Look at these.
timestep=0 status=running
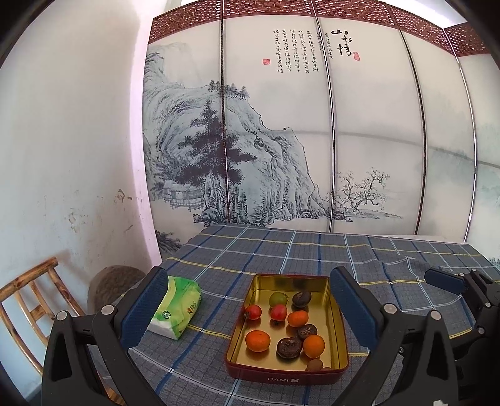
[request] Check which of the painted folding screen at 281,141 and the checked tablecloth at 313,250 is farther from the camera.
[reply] the painted folding screen
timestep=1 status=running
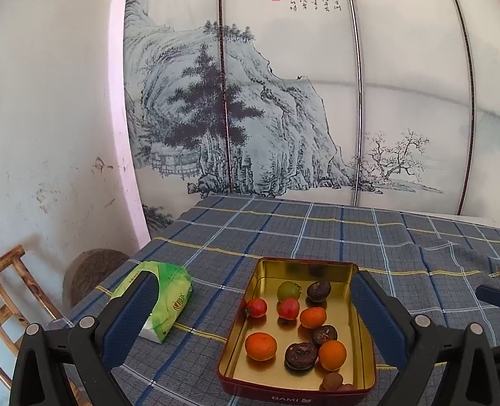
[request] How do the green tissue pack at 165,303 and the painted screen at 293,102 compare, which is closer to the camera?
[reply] the green tissue pack
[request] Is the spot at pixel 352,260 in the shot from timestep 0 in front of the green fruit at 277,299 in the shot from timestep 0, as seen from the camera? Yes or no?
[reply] no
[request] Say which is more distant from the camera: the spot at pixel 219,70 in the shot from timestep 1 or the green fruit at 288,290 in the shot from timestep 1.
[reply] the spot at pixel 219,70 in the shot from timestep 1
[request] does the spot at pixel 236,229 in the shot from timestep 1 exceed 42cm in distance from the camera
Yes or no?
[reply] yes
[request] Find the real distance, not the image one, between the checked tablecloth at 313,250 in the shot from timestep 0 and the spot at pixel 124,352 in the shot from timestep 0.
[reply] 63.3cm
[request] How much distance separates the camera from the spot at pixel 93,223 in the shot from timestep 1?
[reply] 87.1cm
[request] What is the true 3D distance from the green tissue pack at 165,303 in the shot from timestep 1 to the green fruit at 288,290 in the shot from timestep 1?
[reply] 19.1cm
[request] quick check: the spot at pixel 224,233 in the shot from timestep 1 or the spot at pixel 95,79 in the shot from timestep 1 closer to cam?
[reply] the spot at pixel 224,233 in the shot from timestep 1
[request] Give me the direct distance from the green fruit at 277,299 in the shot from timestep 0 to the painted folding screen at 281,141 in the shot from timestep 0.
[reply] 67.0cm
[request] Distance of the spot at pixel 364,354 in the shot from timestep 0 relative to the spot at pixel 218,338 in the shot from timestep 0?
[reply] 26.4cm
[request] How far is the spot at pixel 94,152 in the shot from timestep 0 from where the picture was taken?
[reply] 69.6cm
